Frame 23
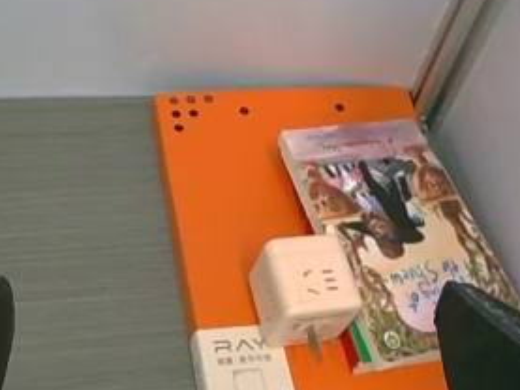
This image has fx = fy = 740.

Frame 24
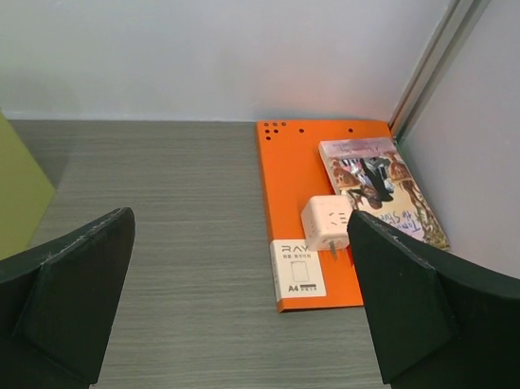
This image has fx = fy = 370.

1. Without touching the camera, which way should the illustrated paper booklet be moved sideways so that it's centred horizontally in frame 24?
left
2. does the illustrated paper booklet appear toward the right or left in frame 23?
right
